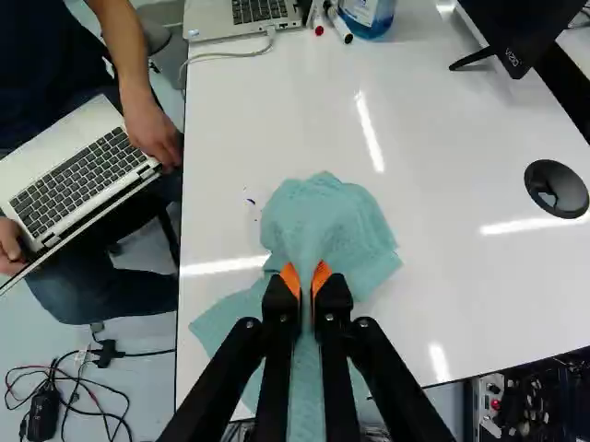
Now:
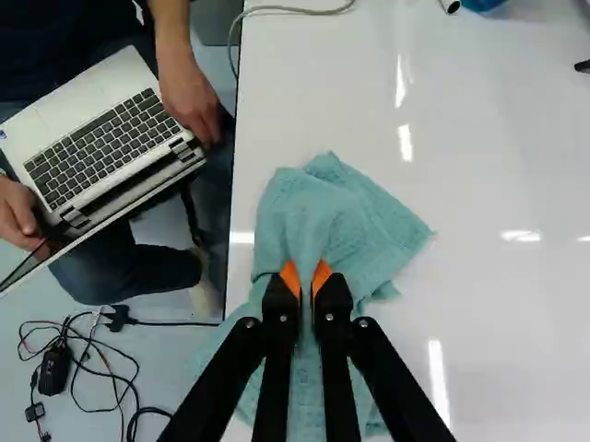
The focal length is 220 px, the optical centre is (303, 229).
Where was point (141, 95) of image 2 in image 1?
[111, 133]
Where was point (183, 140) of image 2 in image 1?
[150, 166]
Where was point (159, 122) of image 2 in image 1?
[127, 154]
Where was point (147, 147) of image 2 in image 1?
[118, 176]
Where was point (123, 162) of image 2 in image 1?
[97, 190]
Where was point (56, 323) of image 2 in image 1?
[43, 366]
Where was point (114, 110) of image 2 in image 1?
[88, 147]
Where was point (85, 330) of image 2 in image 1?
[73, 369]
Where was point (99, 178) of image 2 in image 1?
[76, 206]
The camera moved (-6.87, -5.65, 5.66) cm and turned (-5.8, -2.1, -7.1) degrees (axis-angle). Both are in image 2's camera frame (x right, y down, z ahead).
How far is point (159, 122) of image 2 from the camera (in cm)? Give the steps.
Same point in image 1: (127, 154)
Lens distortion: small
Without the rotation = (127, 154) rotated by (5.8, 2.1, 7.1) degrees = (144, 109)
Disparity in x = 144 - 159 = -15 px
Pixels from centre = 144 - 303 = -159 px
Depth = (focal length · move right - pixels from centre · move ahead) / disparity = (220 · (-6.87) - (-159) · 5.66) / (-15) = (-1511.4 - (-899.94)) / (-15) = -611.46 / (-15) = 40.8 cm
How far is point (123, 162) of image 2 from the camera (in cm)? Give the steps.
Same point in image 1: (97, 190)
Lens distortion: small
Without the rotation = (97, 190) rotated by (5.8, 2.1, 7.1) degrees = (114, 143)
Disparity in y = 143 - 162 = -19 px
Pixels from centre = 143 - 229 = -86 px
Depth = (focal length · move down - pixels from centre · move ahead) / disparity = (220 · (-5.65) - (-86) · 5.66) / (-19) = (-1243 - (-486.76)) / (-19) = -756.24 / (-19) = 39.8 cm
